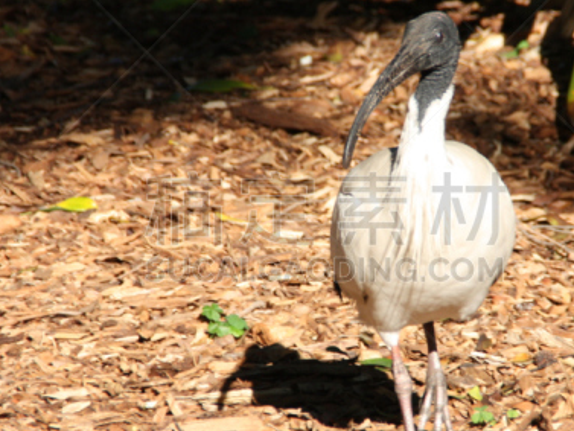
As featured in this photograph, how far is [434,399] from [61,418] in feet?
5.63

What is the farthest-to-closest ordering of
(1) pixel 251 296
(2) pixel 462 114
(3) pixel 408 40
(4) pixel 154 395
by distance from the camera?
(2) pixel 462 114
(1) pixel 251 296
(4) pixel 154 395
(3) pixel 408 40

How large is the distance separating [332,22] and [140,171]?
356 cm

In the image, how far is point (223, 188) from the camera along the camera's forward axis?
12.6 metres

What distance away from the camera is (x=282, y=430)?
28.9 ft

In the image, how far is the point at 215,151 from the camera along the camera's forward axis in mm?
13219

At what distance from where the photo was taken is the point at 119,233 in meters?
11.8

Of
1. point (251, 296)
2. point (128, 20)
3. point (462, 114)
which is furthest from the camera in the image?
point (128, 20)

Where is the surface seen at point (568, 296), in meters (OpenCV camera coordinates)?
(1.58, 0.45, 10.62)

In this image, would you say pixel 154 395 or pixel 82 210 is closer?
pixel 154 395

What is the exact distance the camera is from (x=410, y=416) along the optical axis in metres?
8.33

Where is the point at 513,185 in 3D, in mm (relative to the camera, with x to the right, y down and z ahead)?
(1490, -200, 12460)

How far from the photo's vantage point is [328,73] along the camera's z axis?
14.6 metres

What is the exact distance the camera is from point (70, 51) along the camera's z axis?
15.3 meters

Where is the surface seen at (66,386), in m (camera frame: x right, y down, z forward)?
(-1.07, 0.83, 9.24)

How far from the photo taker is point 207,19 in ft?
53.0

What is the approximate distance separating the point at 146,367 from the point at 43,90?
5156mm

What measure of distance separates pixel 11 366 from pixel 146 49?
6203 millimetres

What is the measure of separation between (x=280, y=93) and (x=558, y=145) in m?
2.34

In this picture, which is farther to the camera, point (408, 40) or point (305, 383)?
point (305, 383)

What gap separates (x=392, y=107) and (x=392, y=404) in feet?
15.4

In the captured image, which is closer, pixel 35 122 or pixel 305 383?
pixel 305 383

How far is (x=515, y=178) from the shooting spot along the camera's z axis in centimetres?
1256
